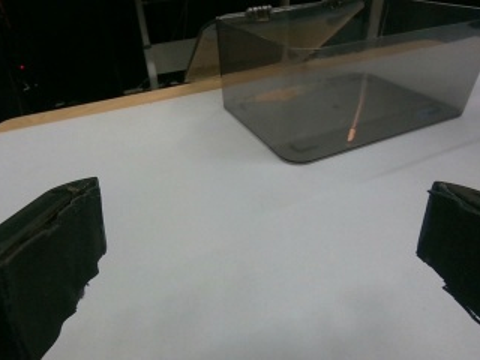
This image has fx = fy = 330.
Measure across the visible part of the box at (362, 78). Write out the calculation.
Real span: about 25.6 cm
Edge pixels: (223, 89), (478, 69)
Span in pixels = sqrt((478 - 223)^2 + (89 - 69)^2) = 256 px
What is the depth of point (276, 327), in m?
0.167
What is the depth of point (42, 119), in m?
0.447
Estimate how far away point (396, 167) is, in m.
0.277
